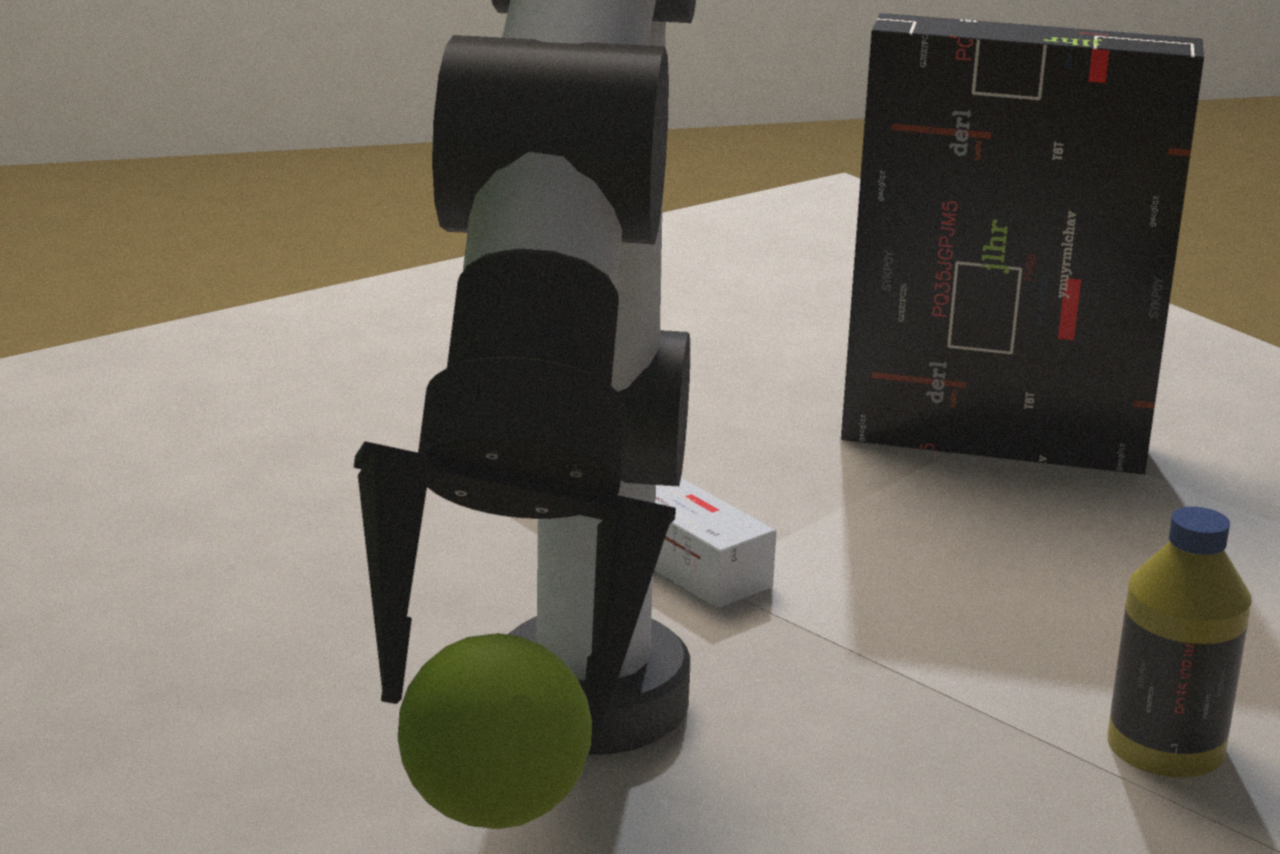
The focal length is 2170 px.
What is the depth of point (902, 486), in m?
1.480
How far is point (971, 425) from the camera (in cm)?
151.9
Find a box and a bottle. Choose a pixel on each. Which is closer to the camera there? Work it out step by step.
Box: pixel (1017, 238), depth ≈ 145.6 cm
Bottle: pixel (1180, 651), depth ≈ 113.6 cm
Depths: 113.6 < 145.6
Answer: bottle
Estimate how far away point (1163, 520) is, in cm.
144.5
